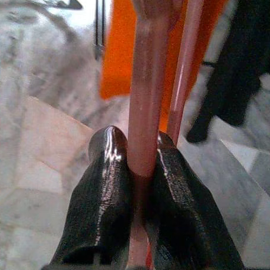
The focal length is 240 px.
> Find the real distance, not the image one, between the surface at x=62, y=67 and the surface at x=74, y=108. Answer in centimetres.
24.0 cm
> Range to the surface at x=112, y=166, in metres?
0.067 m
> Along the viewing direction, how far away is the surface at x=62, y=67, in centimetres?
104.5 cm
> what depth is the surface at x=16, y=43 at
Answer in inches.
43.9 in
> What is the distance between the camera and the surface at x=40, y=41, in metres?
1.129 m
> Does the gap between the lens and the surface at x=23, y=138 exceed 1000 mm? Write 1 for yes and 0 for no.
0
